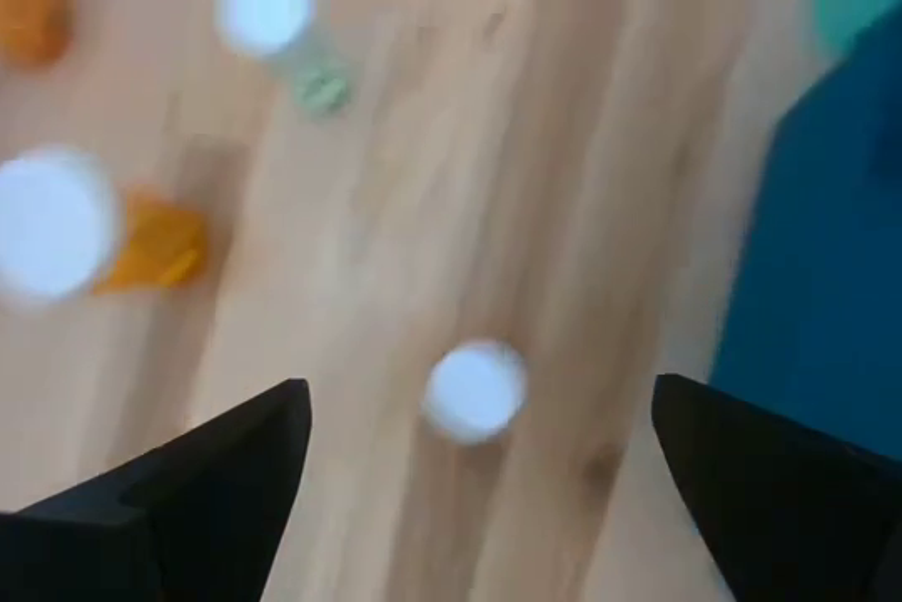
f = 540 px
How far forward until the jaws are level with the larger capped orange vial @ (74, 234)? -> 54 millimeters
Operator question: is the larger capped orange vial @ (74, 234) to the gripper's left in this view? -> yes
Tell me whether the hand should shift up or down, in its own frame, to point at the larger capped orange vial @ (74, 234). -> up
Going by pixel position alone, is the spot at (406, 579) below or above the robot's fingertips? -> below
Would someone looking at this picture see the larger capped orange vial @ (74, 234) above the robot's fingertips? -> yes
